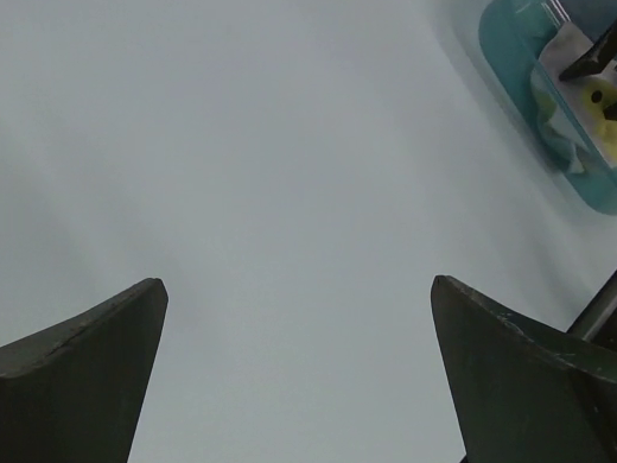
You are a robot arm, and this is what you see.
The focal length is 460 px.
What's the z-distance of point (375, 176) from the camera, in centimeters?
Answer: 46.0 centimeters, roughly.
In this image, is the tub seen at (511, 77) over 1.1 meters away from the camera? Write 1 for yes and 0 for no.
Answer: 0
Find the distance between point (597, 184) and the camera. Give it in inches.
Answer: Close to 20.9 inches.
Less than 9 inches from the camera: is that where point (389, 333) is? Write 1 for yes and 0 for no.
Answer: 0
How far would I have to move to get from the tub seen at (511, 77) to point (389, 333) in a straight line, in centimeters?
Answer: It's about 33.9 centimeters.
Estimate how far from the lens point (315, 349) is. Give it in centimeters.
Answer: Approximately 40.0 centimeters.
